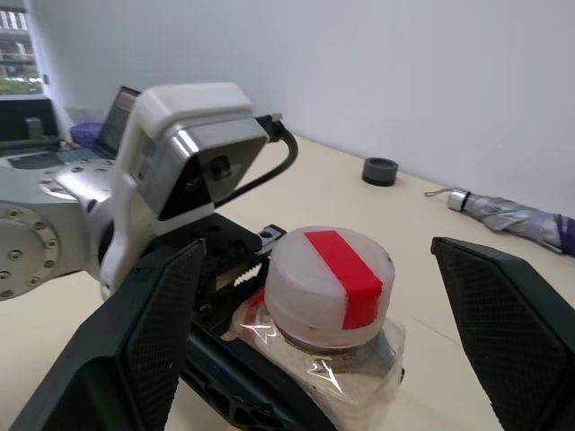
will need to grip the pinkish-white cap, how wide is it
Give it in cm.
3.7 cm
